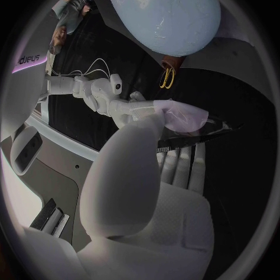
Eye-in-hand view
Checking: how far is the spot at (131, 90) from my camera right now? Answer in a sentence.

From the viewpoint of this photo, the spot at (131, 90) is 1036 mm away.

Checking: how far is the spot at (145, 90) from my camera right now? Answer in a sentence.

From the viewpoint of this photo, the spot at (145, 90) is 1084 mm away.

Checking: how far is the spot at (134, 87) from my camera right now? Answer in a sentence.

From the viewpoint of this photo, the spot at (134, 87) is 1029 mm away.

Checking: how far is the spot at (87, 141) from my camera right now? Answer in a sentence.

From the viewpoint of this photo, the spot at (87, 141) is 1403 mm away.

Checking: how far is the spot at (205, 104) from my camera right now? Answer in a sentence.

From the viewpoint of this photo, the spot at (205, 104) is 479 mm away.

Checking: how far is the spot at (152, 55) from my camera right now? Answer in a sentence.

From the viewpoint of this photo, the spot at (152, 55) is 509 mm away.

